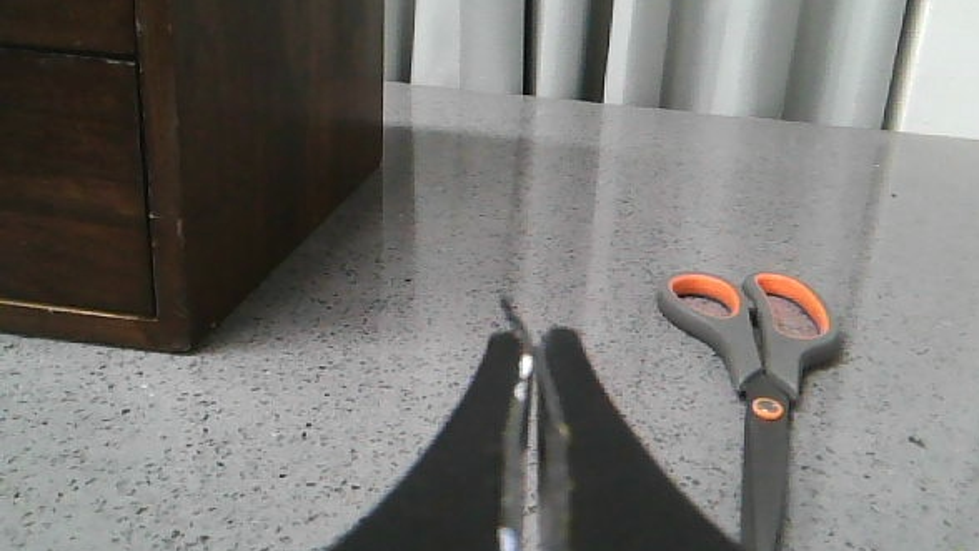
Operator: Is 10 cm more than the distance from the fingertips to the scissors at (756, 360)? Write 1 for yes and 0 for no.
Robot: 0
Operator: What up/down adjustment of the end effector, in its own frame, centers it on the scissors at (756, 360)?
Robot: down: 11.5 cm
